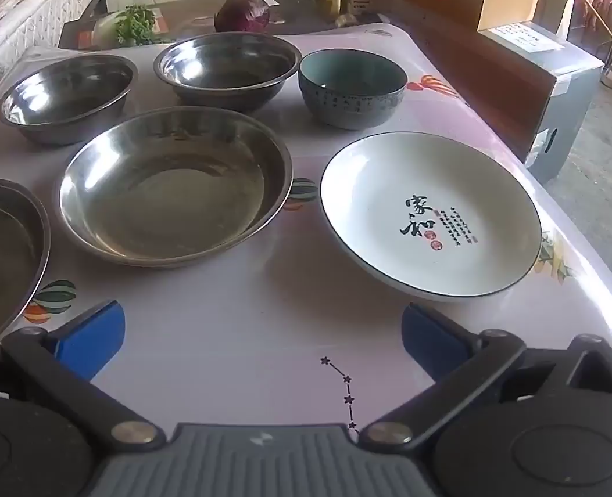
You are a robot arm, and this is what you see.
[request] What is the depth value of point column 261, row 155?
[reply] 36.9 cm
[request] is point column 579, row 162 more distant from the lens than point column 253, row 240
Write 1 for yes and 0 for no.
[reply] 1
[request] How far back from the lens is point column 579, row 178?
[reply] 120.5 cm
